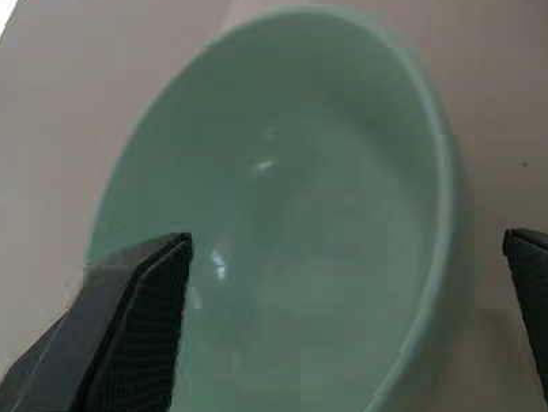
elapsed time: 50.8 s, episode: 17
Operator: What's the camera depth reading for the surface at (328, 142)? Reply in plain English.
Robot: I'd say 0.173 m.
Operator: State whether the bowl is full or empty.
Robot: Empty
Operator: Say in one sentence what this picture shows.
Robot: A close-up from a gripper's camera shows a pale green bowl on a plain beige-pink surface, with dark gripper fingers at the sides.
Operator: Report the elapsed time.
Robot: 50.8 s
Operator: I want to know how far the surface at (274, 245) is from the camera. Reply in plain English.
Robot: It's roughly 0.188 m from the lens.
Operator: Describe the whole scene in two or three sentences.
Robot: A smooth, pale green bowl fills most of the view, with small glossy highlights on its inside. It rests on a plain beige-pink surface. Two dark, textured gripper fingers reach in from the left and right edges.
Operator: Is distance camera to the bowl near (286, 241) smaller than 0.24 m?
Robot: yep
